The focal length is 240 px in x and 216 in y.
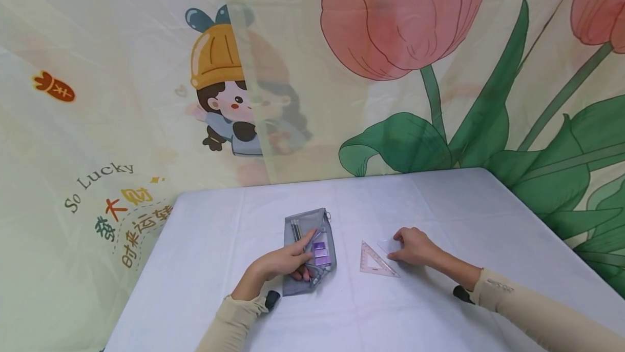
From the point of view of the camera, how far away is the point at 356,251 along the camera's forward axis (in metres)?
0.58

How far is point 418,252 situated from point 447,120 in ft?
1.26

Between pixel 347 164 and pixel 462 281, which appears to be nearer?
pixel 462 281

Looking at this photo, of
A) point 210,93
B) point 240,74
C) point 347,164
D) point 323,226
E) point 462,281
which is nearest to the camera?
point 462,281

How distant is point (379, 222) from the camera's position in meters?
0.65

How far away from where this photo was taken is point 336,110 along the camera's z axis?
1.859 feet

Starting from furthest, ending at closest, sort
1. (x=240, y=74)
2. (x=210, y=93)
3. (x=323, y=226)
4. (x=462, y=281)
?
(x=323, y=226) > (x=210, y=93) > (x=240, y=74) > (x=462, y=281)

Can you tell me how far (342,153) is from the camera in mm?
684

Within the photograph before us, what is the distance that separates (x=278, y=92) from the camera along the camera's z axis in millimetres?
523

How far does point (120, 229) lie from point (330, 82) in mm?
669

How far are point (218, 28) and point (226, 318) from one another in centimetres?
55.7

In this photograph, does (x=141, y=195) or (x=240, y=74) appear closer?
(x=240, y=74)

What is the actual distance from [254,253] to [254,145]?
0.997 feet

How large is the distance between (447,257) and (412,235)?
8.2 cm

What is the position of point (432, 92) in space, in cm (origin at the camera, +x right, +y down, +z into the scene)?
(27.0, -20.9, 53.8)

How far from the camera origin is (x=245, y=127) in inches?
23.46

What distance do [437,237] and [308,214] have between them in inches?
13.07

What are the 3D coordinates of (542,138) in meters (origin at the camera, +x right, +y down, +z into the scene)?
(0.593, -0.106, 0.614)

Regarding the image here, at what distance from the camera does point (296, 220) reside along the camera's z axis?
2.124 feet

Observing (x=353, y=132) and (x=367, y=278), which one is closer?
(x=367, y=278)

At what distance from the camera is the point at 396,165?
2.416ft

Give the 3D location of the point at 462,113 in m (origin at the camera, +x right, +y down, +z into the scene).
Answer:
(0.379, -0.176, 0.605)

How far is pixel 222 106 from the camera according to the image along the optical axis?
0.56 metres
